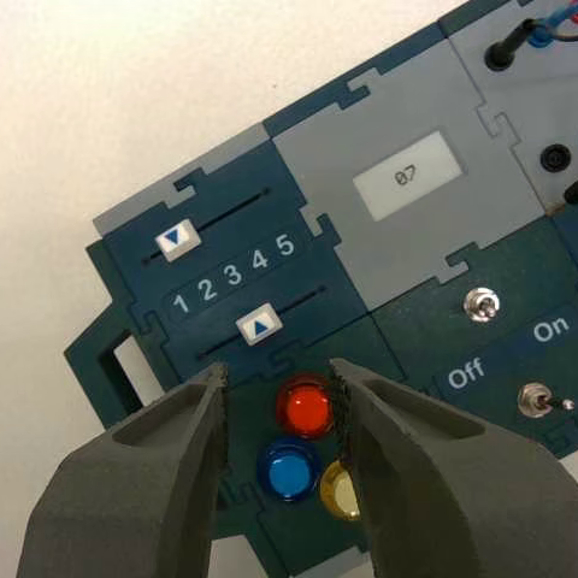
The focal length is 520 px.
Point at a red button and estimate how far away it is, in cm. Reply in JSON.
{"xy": [305, 406], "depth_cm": 25.3}
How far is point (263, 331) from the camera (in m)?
0.25
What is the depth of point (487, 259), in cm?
25.6
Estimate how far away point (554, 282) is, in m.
0.25
